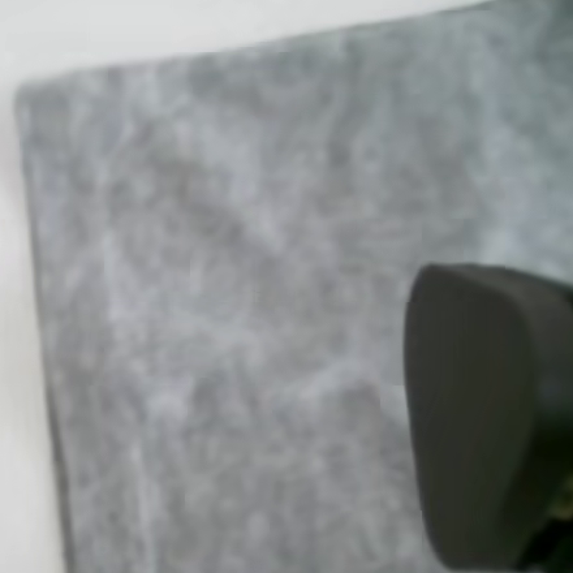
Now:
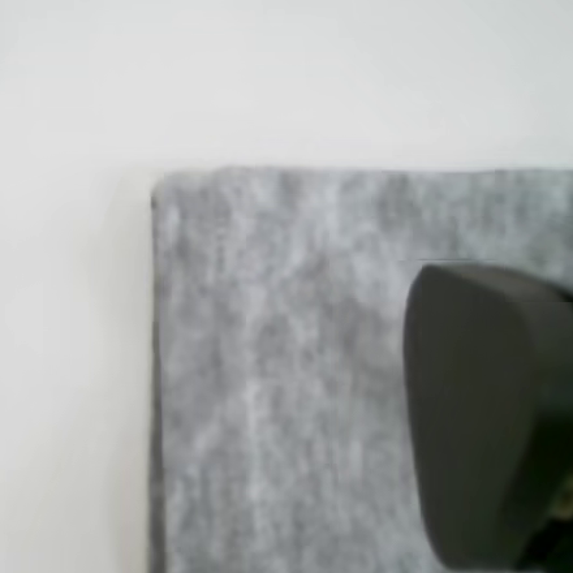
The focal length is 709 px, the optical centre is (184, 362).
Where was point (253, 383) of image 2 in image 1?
[104, 237]
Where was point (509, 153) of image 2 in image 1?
[299, 20]
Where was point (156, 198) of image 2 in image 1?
[15, 103]
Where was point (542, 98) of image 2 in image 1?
out of view
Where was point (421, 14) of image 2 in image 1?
out of view
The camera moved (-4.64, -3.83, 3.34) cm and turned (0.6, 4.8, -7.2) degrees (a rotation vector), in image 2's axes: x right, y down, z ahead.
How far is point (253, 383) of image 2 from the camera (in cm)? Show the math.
In image 1: (104, 237)
Lens distortion: small
With the camera's turn undone = (104, 237) rotated by (-0.6, -4.8, 7.2) degrees = (60, 230)
Disparity in x = 60 - 253 = -193 px
Pixels from centre = 60 - 184 = -124 px
Depth = (focal length * move right - pixels from centre * move ahead) / disparity = (709 * (-4.64) - (-124) * 3.34) / (-193) = (-3289.76 - (-414.16)) / (-193) = -2875.6 / (-193) = 14.9 cm
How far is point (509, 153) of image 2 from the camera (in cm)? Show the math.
In image 1: (299, 20)
Lens distortion: small
With the camera's turn undone = (299, 20) rotated by (-0.6, -4.8, 7.2) degrees = (279, 46)
Disparity in x = 279 - 509 = -230 px
Pixels from centre = 279 - 184 = 95 px
Depth = (focal length * move right - pixels from centre * move ahead) / disparity = (709 * (-4.64) - 95 * 3.34) / (-230) = (-3289.76 - 317.3) / (-230) = -3607.06 / (-230) = 15.7 cm
